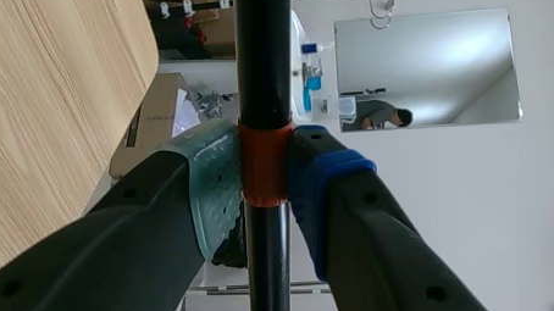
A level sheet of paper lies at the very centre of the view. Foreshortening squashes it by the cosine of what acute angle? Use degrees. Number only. 80
